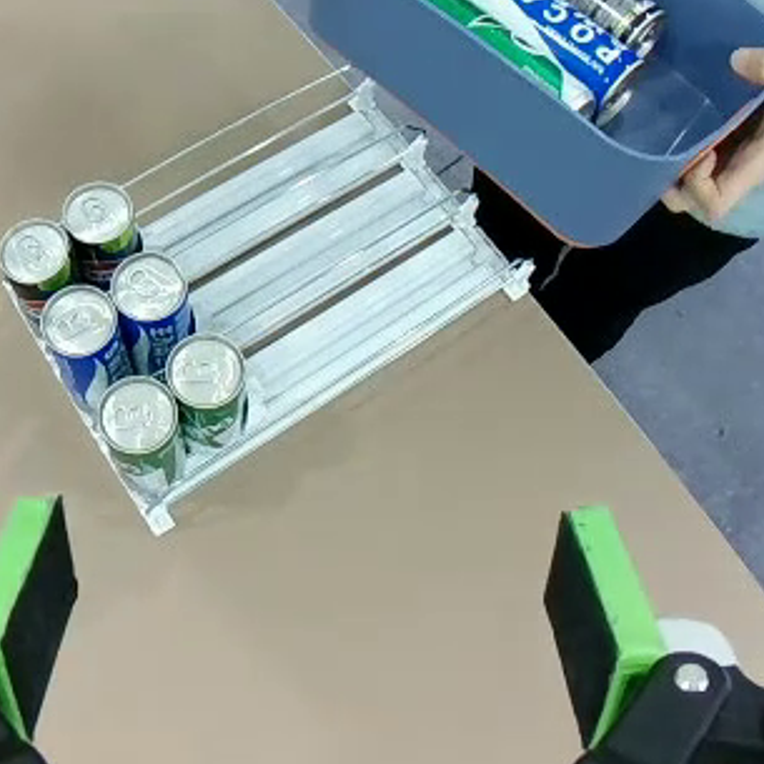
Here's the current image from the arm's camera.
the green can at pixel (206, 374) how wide Something like 45 mm.
